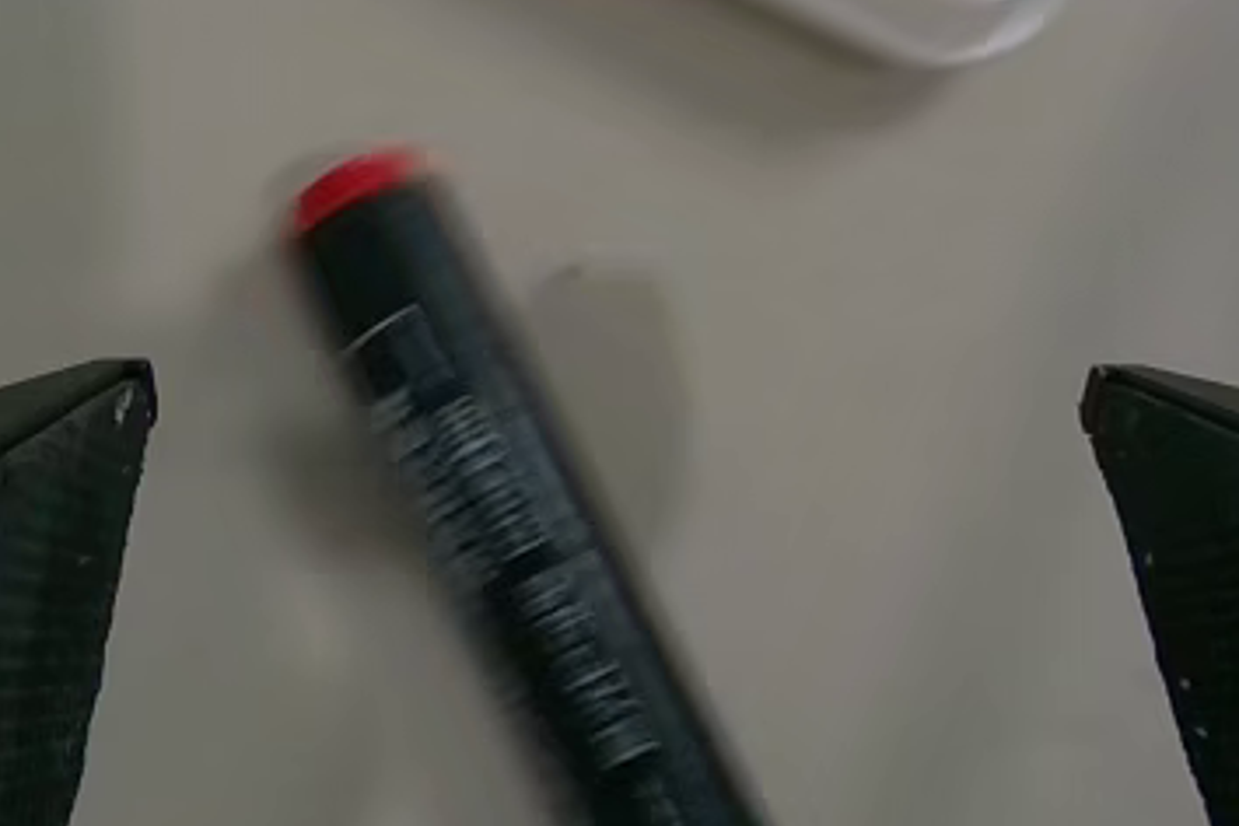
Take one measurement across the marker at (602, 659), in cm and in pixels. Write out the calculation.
True size ≈ 1.6 cm
Edges: (511, 706), (661, 630)
Size in the image = sqrt((661 - 511)^2 + (706 - 630)^2) = 168 px
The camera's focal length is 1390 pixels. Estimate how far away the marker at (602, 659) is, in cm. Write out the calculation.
Distance from the camera = focal length * true size / size in the image = 1390 * 1.6 / 168 = 13.2 cm
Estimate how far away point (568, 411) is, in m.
0.15
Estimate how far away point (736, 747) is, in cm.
13.8
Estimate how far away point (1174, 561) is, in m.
0.09
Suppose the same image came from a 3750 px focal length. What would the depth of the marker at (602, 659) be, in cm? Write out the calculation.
Distance from the camera = focal length * true size / size in the image = 3750 * 1.6 / 168 = 35.7 cm
